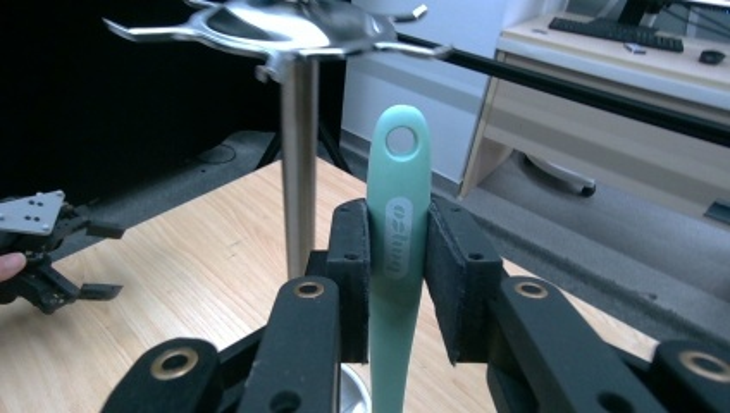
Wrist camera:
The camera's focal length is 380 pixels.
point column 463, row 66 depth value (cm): 114
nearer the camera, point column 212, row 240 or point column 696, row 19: point column 212, row 240
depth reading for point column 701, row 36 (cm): 154
